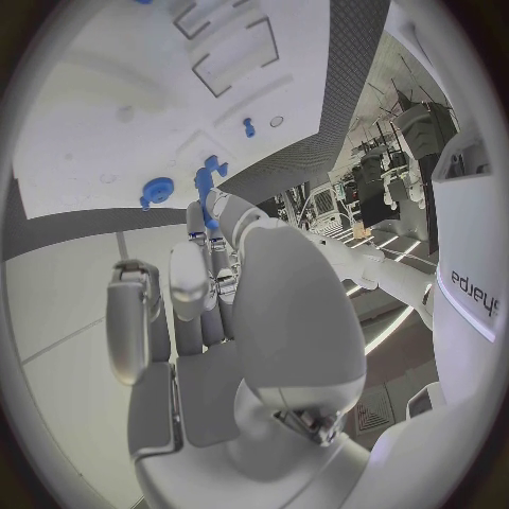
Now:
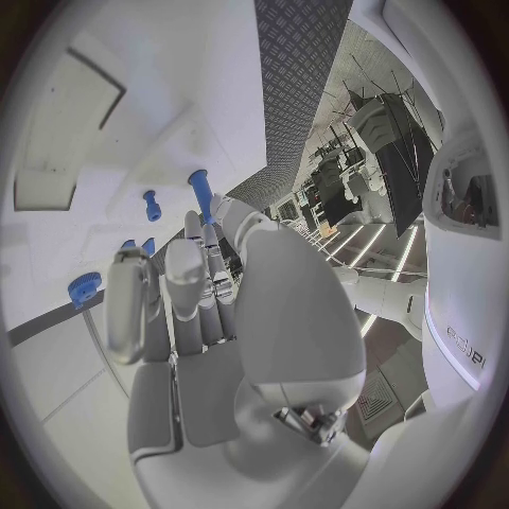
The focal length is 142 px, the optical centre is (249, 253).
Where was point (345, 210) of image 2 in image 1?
[381, 215]
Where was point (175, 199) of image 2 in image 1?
[255, 134]
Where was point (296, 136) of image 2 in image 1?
[342, 114]
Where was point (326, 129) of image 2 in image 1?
[371, 125]
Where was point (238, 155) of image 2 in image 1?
[302, 116]
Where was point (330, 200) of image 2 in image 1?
[368, 201]
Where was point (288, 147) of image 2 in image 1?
[336, 124]
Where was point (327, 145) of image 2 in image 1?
[371, 142]
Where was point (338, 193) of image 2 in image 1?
[377, 195]
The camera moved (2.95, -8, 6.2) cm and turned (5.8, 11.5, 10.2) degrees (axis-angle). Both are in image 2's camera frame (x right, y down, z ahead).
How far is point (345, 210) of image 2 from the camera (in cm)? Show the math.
Match in image 1: (381, 215)
Lens distortion: too large to triangulate
Depth by eye: about 224.8 cm
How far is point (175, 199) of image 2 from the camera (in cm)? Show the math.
Match in image 1: (255, 134)
Lens distortion: too large to triangulate
Depth by eye: about 14.8 cm
